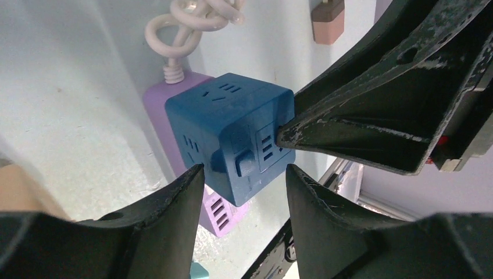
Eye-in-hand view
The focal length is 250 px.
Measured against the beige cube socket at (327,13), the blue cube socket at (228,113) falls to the left in the image.
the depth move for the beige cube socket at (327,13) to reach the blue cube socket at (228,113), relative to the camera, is closer
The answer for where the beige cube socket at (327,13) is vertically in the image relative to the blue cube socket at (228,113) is up.
